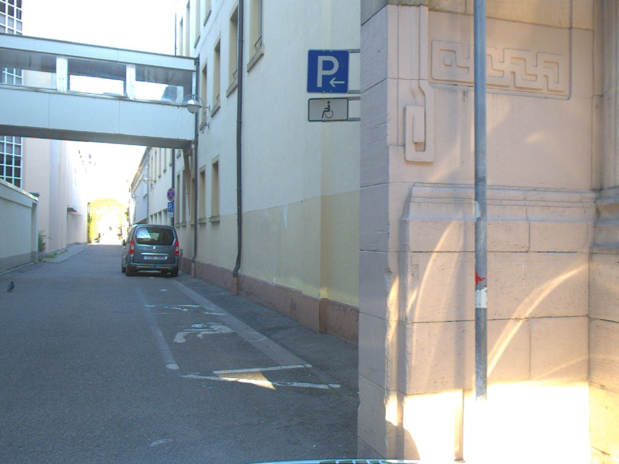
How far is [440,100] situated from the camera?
3.30 meters

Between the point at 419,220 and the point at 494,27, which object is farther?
the point at 494,27

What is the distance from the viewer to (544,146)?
11.6ft

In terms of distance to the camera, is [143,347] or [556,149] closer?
[556,149]

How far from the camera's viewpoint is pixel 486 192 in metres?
3.06

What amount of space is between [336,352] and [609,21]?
4.13m

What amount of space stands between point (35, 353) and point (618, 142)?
5820 millimetres

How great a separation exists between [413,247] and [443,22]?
119 cm

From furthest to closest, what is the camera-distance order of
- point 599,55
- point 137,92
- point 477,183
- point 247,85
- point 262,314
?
point 137,92 > point 247,85 > point 262,314 > point 599,55 > point 477,183

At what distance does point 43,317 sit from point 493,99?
808cm

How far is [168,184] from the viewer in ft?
109

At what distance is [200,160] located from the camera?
21.0 m

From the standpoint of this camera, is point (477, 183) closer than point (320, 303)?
Yes

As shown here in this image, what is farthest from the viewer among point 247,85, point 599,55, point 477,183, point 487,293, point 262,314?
point 247,85

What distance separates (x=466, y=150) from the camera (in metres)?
3.41

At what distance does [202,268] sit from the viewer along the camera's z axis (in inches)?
792

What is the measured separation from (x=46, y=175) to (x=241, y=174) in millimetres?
26156

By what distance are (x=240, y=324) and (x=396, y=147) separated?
629 cm

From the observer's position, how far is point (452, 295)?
128 inches

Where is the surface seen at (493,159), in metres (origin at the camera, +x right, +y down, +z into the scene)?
(0.99, -0.37, 3.33)

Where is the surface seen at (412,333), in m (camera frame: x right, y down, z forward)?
(0.53, 0.50, 3.20)

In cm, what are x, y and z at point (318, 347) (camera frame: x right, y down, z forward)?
(10, 123, 694)

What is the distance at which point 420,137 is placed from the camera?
10.8 ft
